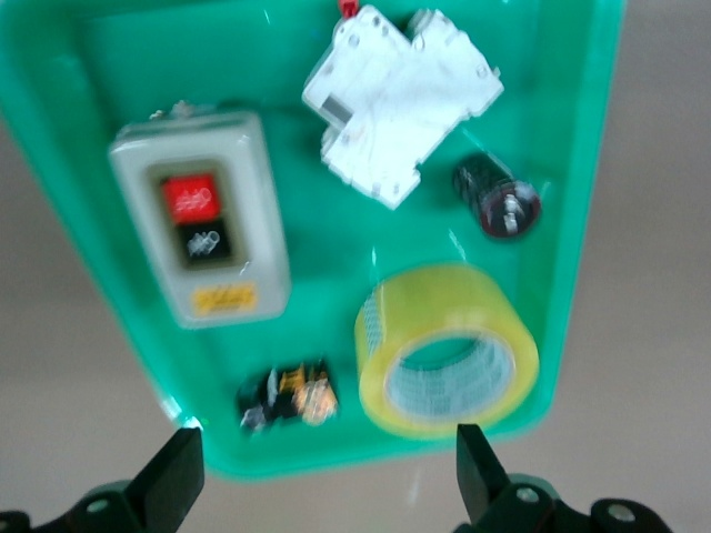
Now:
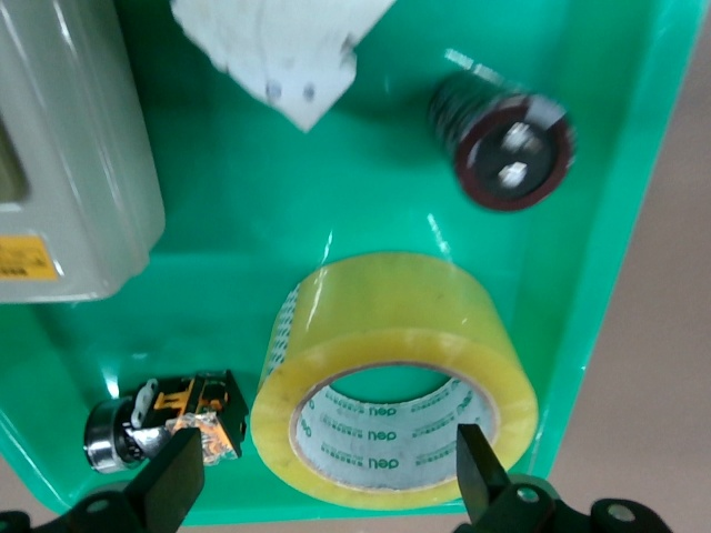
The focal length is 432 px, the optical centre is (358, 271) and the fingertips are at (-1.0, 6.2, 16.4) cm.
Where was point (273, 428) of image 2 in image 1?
[373, 389]
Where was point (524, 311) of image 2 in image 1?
[522, 294]
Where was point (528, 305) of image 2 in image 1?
[524, 291]
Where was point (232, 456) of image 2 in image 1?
[335, 417]
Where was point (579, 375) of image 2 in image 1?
[562, 332]
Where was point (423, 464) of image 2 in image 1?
[467, 399]
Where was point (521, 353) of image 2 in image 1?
[524, 319]
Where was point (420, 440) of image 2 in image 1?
[462, 382]
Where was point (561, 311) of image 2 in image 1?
[546, 294]
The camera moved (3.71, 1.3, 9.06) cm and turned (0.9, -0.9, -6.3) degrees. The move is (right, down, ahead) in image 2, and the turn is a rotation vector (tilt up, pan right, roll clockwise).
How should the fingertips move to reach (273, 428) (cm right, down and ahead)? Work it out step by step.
In image 1: (373, 389)
Lens distortion: small
With the camera's turn undone = (373, 389) rotated by (-0.9, 0.9, 6.3) degrees = (366, 398)
Parallax in x = 366 − 273 = 93 px
Pixels from centre = 366 − 358 = 8 px
Depth = (focal length × move right − pixels from centre × move ahead) / parallax = (432 × 3.71 − 8 × 9.06) / 93 = (1602.72 − 72.48) / 93 = 1530.24 / 93 = 16.5 cm
Right of the camera = (x − centre x) × depth / focal length = (273 − 358) × 16.5 / 432 = -3.2 cm
Down from the camera = (y − centre y) × depth / focal length = (428 − 271) × 16.5 / 432 = 6.0 cm
From the fingertips = (right, down, depth) − fingertips = (-3.2, 6.0, 16.5) − (-1.0, 6.2, 16.4) = (-2.2, -0.2, 0.1) cm
Between the fingers? maybe
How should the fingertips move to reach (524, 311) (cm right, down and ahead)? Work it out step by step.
In image 1: (522, 294)
Lens distortion: small
With the camera's turn undone = (522, 294) rotated by (-0.9, 0.9, 6.3) degrees = (526, 319)
Parallax in y = 319 − 311 = 8 px, too small to triangulate
Estimated depth ≈ 18.5 cm
Right of the camera = (x − centre x) × depth / focal length = (524 − 358) × 18.5 / 432 = 7.1 cm
Down from the camera = (y − centre y) × depth / focal length = (311 − 271) × 18.5 / 432 = 1.7 cm
From the fingertips = (right, down, depth) − fingertips = (7.1, 1.7, 18.5) − (-1.0, 6.2, 16.4) = (8.1, -4.5, 2.1) cm
Between the fingers? no
